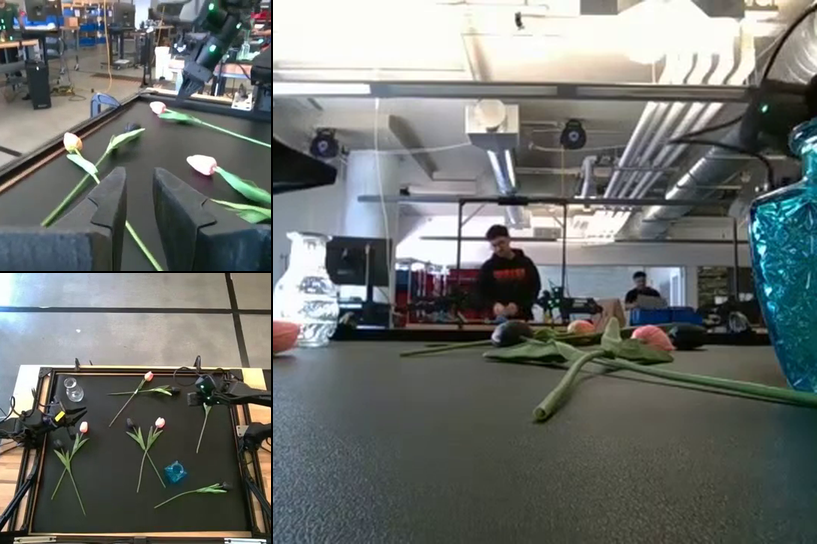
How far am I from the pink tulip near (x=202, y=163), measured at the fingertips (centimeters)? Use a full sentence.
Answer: From the fingertips, the distance to the pink tulip near (x=202, y=163) comes to 32.0 cm.
